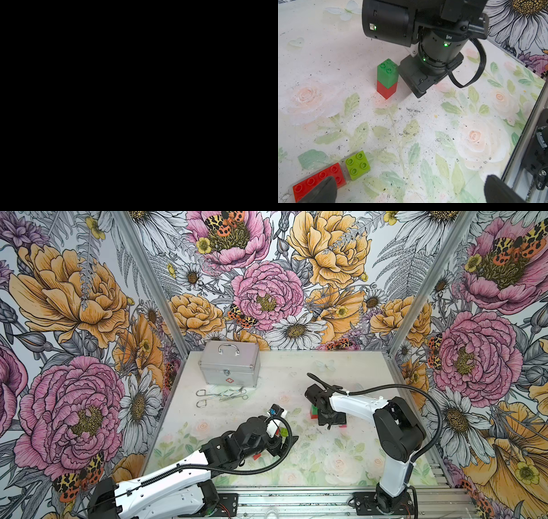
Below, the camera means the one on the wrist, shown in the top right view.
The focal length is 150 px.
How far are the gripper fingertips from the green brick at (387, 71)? about 22.2 cm
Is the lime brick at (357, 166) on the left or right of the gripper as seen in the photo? left
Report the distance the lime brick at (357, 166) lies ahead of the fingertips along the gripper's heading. about 10.9 cm
